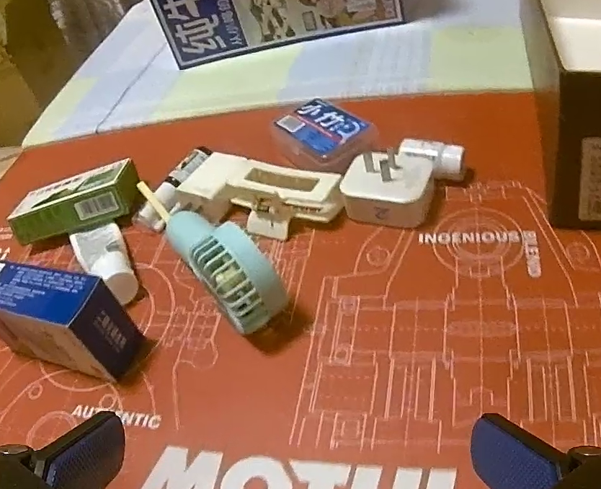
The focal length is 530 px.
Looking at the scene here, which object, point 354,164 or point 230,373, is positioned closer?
point 230,373

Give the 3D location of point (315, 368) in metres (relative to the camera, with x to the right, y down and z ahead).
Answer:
(0.009, 0.070, 0.302)

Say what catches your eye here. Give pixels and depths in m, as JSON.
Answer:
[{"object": "white charger plug", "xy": [390, 201], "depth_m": 0.348}, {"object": "white plastic holder", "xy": [260, 187], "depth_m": 0.386}, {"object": "white tube", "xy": [109, 259], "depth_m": 0.374}]

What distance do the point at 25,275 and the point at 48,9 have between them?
126.7cm

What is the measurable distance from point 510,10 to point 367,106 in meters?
0.25

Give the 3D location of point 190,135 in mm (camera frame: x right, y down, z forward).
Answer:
(-108, -108, 519)

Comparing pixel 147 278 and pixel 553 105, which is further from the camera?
pixel 147 278

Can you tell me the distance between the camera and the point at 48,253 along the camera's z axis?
1.457 ft

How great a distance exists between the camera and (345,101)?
1.623 feet

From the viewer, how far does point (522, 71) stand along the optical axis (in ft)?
1.53

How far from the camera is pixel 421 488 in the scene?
23.8 cm

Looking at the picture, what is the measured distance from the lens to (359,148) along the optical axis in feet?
1.33

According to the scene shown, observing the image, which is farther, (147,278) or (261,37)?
(261,37)

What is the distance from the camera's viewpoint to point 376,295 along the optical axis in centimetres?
32.8

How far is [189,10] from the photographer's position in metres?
0.57

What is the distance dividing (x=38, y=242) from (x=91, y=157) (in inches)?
5.06

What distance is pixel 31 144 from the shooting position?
614mm

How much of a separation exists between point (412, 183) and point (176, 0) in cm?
38.2
